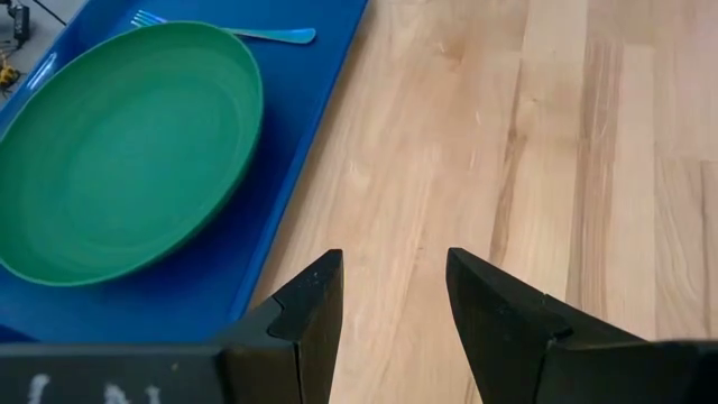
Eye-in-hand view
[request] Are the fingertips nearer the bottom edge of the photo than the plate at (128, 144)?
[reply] Yes.
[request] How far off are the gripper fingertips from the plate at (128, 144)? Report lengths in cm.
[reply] 33.4cm.
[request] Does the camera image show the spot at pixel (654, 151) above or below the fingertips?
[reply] Above.
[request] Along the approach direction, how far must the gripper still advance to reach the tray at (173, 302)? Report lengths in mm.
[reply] 132mm.
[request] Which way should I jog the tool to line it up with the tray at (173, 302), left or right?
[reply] Left.
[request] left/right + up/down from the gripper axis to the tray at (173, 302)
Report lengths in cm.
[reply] Left: 15.1cm / down: 10.4cm.
